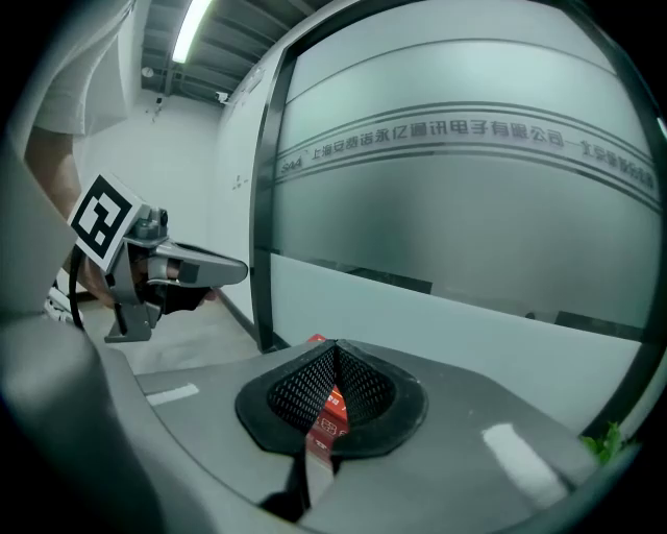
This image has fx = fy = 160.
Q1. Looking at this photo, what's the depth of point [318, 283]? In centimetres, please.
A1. ~75.4 centimetres

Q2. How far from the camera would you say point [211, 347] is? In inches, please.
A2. ~40.4 inches

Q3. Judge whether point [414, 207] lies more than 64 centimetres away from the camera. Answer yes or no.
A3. no

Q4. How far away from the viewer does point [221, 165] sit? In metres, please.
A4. ~1.557 metres

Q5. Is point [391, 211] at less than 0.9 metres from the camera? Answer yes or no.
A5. yes

